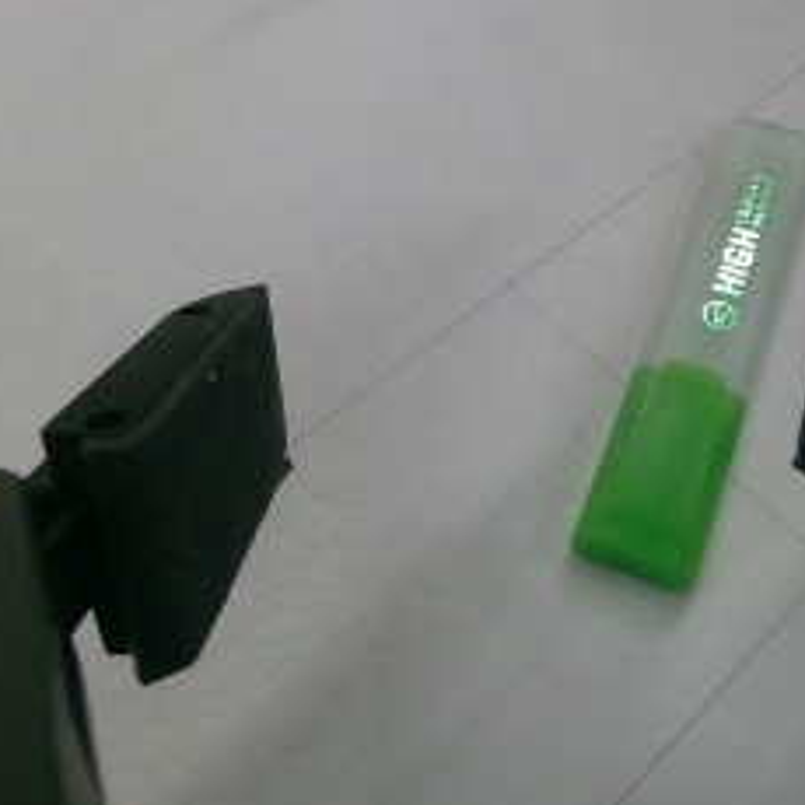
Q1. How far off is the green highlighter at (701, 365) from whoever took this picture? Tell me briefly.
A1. The depth of the green highlighter at (701, 365) is 16 cm.

